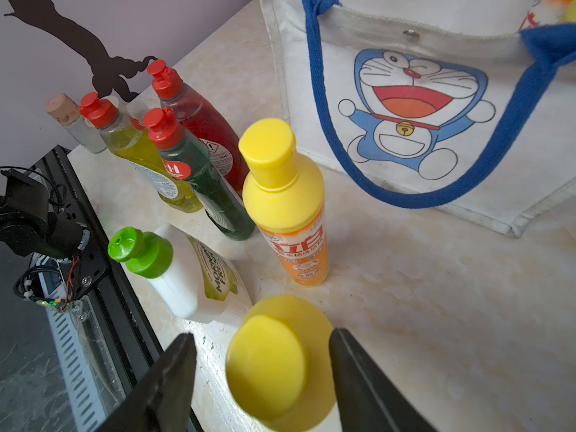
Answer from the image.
### For which would a laser rangefinder at the camera measure a shorter light flight time: the yellow cap seen at [268, 141] or the white bottle seen at [193, 278]?
The yellow cap

### Would the tall orange plastic dish-soap bottle seen at [284, 182] need a longer hook than the white bottle seen at [193, 278] to pull it in to the camera?
No

### If the tall orange plastic dish-soap bottle seen at [284, 182] were slid straight toward the white bottle seen at [193, 278], would it move left or right across the image?
Left

### Would pulling the white bottle seen at [193, 278] toward the tall orange plastic dish-soap bottle seen at [284, 182] mean dragging it to the right in the image?
Yes

